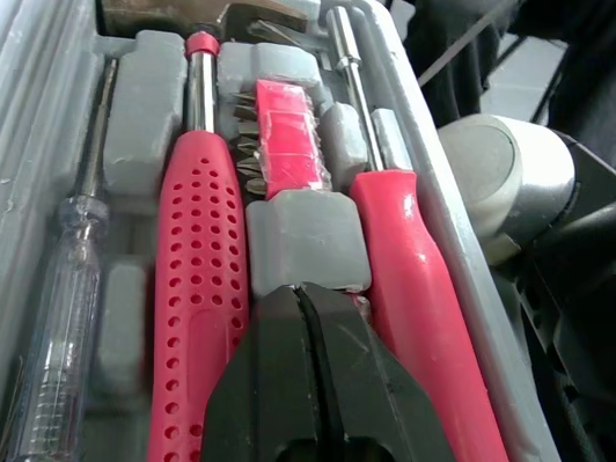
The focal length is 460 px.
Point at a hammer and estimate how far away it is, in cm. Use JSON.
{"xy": [180, 8], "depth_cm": 15.8}
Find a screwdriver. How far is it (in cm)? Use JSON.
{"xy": [419, 321], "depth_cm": 9.9}
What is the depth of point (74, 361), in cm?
9.0
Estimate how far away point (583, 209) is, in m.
0.239
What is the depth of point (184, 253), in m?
0.100
